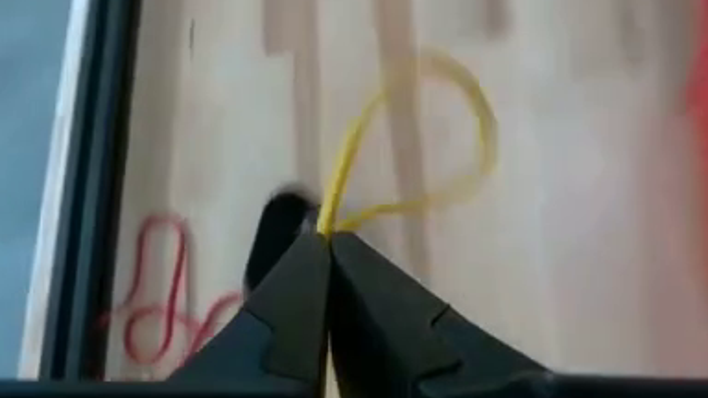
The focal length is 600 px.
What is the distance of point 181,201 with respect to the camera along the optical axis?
268mm

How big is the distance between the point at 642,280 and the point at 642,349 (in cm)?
2.4

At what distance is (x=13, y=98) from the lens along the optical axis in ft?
4.417

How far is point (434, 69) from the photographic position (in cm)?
26.6

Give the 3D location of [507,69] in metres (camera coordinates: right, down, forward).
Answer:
(0.064, -0.055, 0.260)

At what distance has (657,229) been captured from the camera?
23.6cm

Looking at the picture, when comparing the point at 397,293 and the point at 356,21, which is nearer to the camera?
the point at 397,293

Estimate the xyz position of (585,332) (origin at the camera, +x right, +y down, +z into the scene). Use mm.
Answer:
(82, 48, 230)

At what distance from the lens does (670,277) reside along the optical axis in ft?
0.756

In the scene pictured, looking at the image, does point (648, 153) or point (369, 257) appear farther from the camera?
point (648, 153)

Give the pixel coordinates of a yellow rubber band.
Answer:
(423, 163)

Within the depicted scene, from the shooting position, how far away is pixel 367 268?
0.294ft

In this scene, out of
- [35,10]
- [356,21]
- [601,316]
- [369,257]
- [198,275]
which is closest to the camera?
[369,257]

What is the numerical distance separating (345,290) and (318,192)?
17.5 cm

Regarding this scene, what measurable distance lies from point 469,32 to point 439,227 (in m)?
0.089

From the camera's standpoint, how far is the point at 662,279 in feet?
0.757

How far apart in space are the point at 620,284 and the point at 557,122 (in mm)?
66

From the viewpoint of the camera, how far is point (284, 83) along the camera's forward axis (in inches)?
10.86
